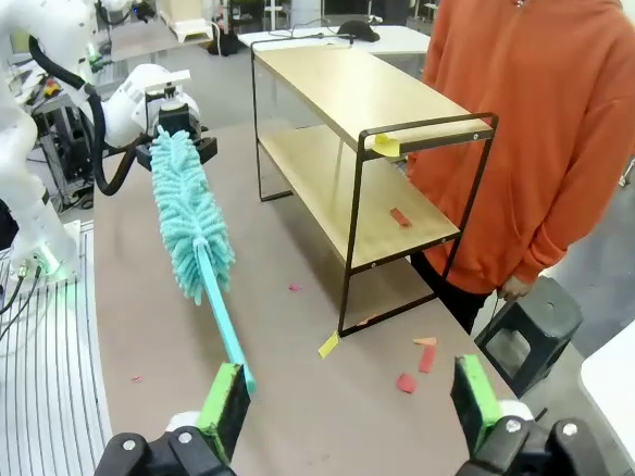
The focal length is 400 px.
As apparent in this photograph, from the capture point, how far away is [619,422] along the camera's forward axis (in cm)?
45.1

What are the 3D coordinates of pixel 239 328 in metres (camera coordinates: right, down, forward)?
(-0.130, 0.151, 0.641)

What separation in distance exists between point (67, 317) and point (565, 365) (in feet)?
5.26

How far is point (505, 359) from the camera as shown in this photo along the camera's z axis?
1.05 m

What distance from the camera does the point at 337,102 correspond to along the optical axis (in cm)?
47.6

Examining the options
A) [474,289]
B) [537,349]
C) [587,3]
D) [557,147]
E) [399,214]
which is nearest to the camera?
[587,3]

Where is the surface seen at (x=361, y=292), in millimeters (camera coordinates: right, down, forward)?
(76, 95, 682)

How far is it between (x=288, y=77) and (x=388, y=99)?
0.517ft

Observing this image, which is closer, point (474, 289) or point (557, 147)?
point (557, 147)

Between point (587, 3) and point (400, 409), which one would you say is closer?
point (587, 3)

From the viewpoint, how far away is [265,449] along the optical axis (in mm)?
492

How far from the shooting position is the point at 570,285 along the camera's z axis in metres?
1.72

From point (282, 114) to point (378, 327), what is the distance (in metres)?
0.81

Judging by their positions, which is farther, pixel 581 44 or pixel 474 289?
pixel 474 289

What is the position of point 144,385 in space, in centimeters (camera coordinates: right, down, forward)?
(-27.8, 23.4, 56.6)

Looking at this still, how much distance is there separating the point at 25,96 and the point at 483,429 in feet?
8.51

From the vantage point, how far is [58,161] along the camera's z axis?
85.27 inches

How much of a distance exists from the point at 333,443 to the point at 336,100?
0.46m

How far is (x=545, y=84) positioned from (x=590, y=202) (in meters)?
0.18

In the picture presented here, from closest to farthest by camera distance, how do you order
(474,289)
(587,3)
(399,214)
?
1. (587,3)
2. (399,214)
3. (474,289)

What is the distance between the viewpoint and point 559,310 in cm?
92.7

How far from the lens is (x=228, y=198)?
89.6cm

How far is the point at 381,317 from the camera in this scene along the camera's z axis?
0.63m
